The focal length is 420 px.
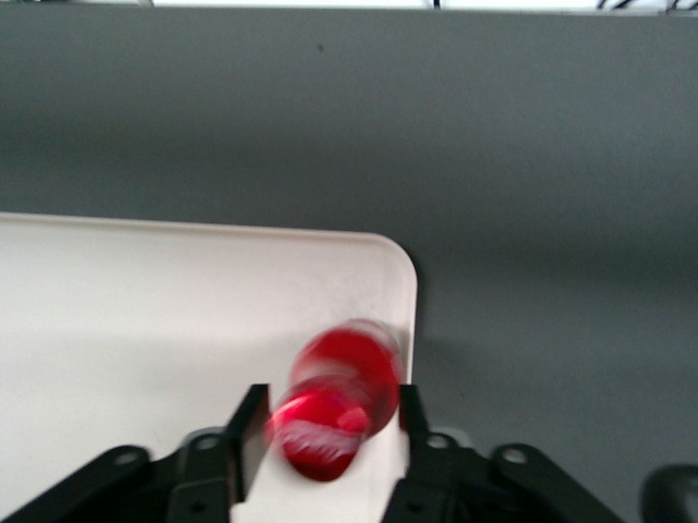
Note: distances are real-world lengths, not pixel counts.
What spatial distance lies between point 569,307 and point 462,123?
15.4cm

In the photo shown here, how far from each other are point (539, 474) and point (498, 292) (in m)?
0.22

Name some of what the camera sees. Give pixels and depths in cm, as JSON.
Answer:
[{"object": "bottle", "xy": [336, 399], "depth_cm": 13.0}]

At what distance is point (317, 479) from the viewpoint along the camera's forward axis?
122mm

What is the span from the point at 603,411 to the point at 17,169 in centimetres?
47.7

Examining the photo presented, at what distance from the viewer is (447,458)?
9.9cm

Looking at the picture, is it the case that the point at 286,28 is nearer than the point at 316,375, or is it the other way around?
the point at 316,375

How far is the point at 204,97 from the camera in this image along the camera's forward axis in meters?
0.33

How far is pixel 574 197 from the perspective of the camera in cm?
30.1

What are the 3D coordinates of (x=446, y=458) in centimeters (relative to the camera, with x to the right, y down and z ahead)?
(2.2, 4.7, 9.9)

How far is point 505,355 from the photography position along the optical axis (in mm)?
295

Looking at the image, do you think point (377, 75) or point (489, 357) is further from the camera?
point (377, 75)

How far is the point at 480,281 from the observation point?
301 mm

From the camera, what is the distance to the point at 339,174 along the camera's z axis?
314mm

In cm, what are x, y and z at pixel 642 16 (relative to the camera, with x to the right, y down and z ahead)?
(21.4, -18.2, 30.8)

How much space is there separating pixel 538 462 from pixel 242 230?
26.0 centimetres

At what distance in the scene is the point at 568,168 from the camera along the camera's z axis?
30.3 centimetres
